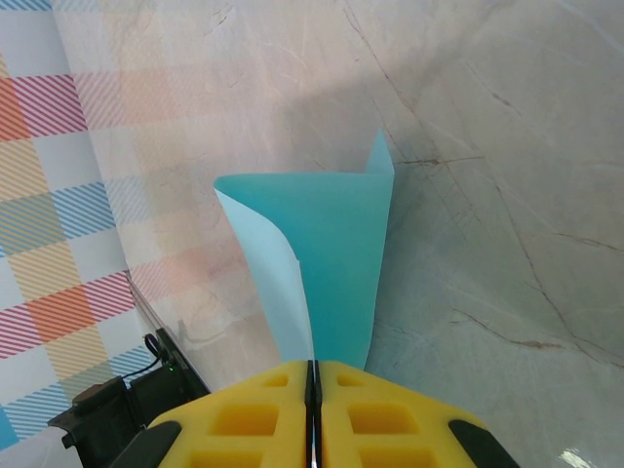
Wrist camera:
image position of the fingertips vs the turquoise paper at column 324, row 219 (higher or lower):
lower
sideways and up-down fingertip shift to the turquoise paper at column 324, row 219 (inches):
right 0.1 / up 1.0
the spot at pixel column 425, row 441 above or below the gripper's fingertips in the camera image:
below
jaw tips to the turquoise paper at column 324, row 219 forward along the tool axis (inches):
1.5
